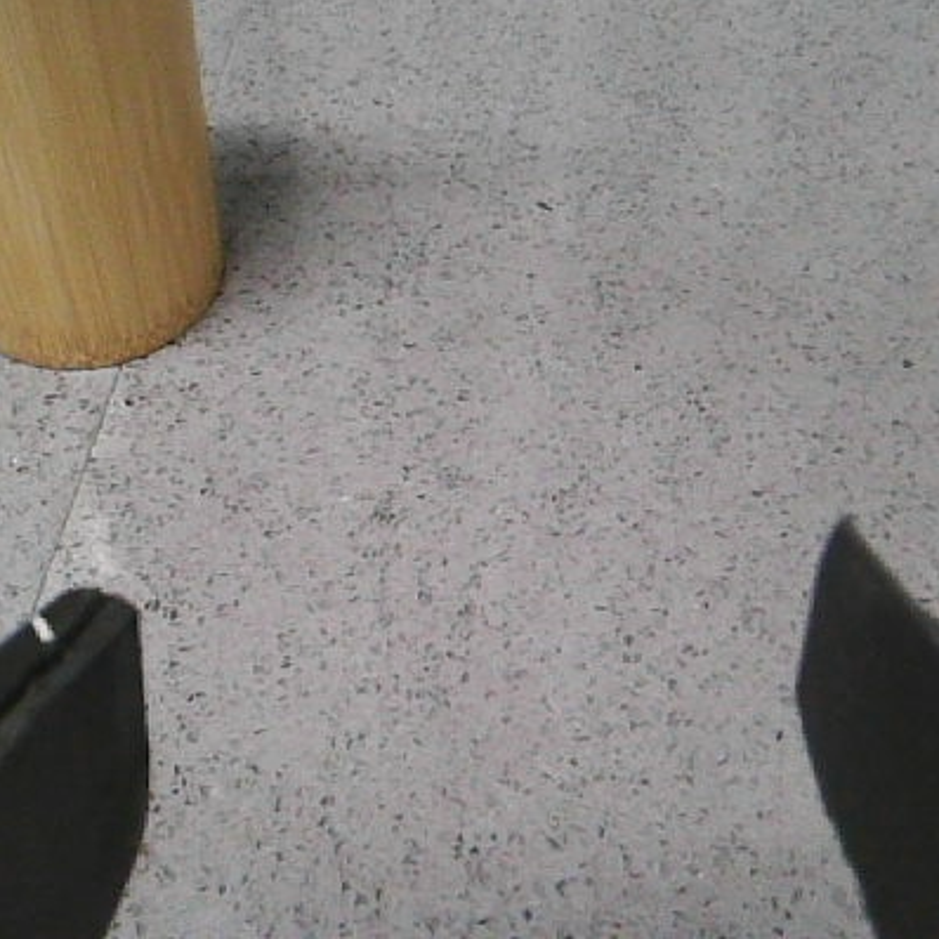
Q1. Can you tell me the distance from the gripper's fingers to the bamboo cylinder? Answer in a sentence.
A1. The gap is 0.202 meters.

